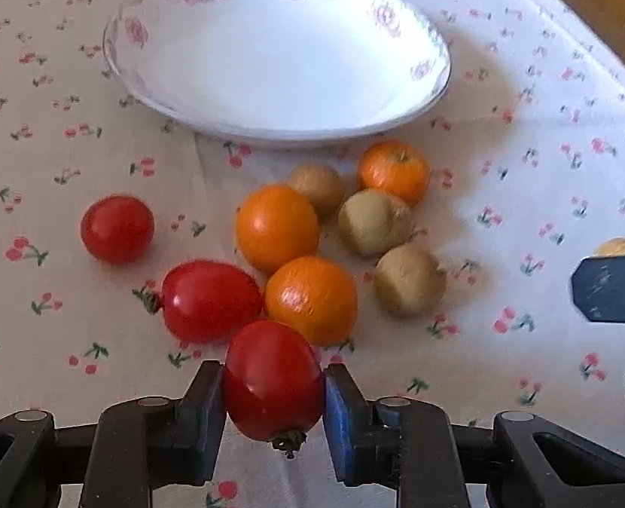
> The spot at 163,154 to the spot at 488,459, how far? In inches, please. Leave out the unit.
8.3
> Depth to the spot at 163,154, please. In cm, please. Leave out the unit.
25.8
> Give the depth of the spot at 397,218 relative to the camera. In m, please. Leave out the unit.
0.223
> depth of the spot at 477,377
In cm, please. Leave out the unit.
20.9
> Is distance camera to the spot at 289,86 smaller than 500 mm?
Yes
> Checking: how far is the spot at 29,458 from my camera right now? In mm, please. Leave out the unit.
77
